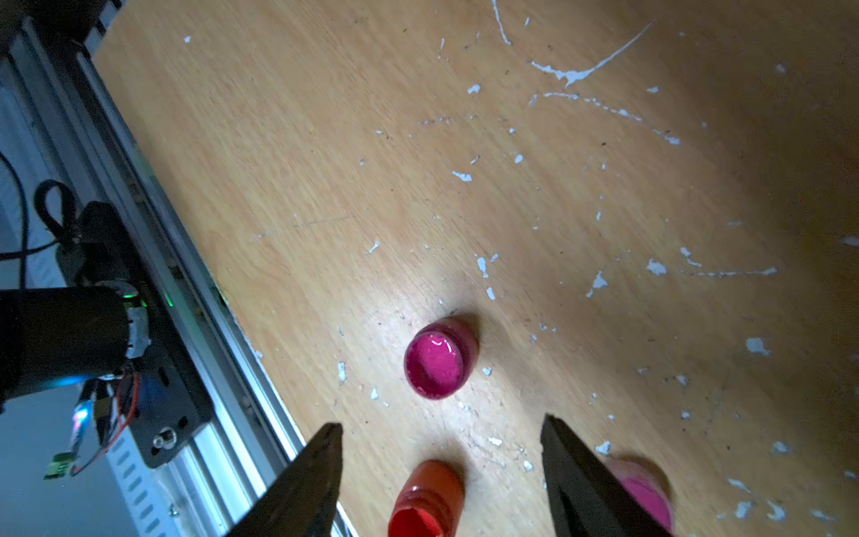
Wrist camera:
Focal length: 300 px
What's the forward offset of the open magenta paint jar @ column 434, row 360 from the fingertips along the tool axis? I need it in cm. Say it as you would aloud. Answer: Five centimetres.
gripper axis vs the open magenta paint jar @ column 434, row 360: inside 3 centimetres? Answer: Yes.
